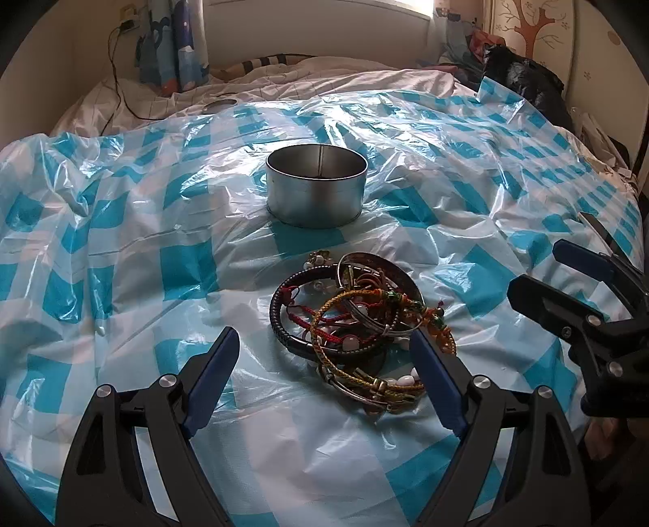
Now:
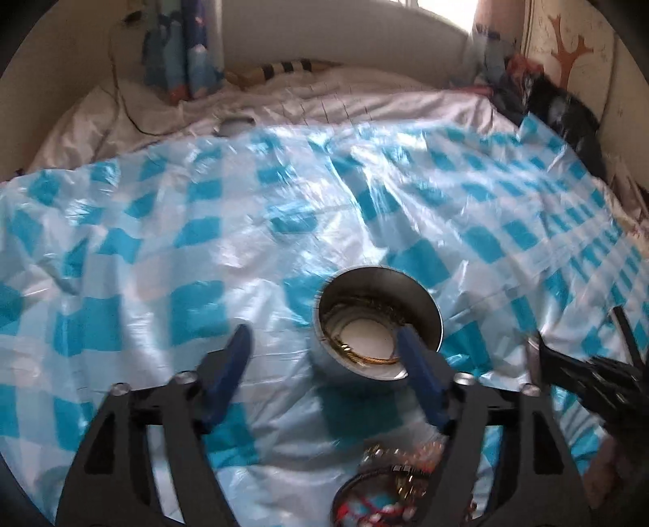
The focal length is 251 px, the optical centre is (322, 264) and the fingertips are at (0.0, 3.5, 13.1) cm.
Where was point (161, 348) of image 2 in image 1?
[156, 212]
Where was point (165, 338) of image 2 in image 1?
[159, 207]
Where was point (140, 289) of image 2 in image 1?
[142, 190]
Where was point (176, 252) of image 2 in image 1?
[173, 168]
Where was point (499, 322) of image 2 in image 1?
[435, 185]
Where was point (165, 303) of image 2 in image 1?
[162, 191]
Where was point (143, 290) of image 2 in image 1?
[145, 190]
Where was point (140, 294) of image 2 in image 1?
[142, 192]
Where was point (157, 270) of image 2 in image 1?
[158, 178]
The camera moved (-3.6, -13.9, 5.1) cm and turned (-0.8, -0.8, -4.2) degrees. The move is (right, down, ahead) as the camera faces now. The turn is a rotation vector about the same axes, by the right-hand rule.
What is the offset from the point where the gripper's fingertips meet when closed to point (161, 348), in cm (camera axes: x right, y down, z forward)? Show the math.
In image 1: (156, 212)
Lens distortion: too large to triangulate
Depth by eye ≈ 16.7 cm
Right of the camera ≈ -13.3 cm
Down from the camera ≈ 6.9 cm
Offset = (right, down, depth) − fingertips = (-13.3, 6.9, 16.7) − (0.0, 3.5, 13.1) = (-13.3, 3.4, 3.6) cm
Between the fingers? no
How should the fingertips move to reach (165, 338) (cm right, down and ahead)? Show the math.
In image 1: (159, 207)
Lens distortion: too large to triangulate
Depth by eye ≈ 17.3 cm
Right of the camera ≈ -13.1 cm
Down from the camera ≈ 6.2 cm
Offset = (right, down, depth) − fingertips = (-13.1, 6.2, 17.3) − (0.0, 3.5, 13.1) = (-13.1, 2.7, 4.2) cm
Between the fingers? no
